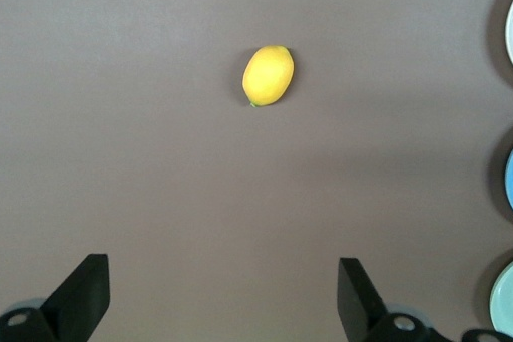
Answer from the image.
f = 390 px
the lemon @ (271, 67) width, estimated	61 millimeters
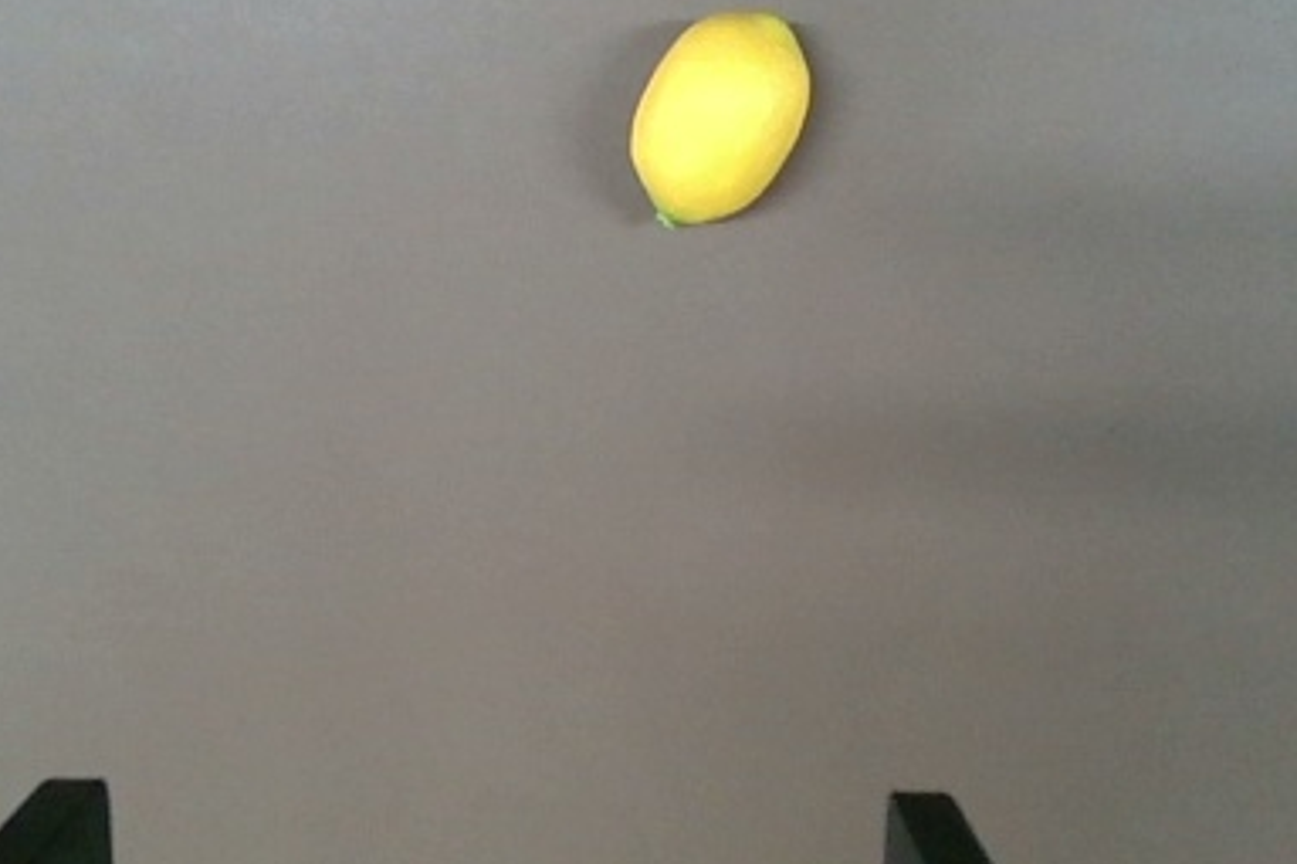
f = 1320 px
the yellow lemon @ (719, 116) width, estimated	66 millimeters
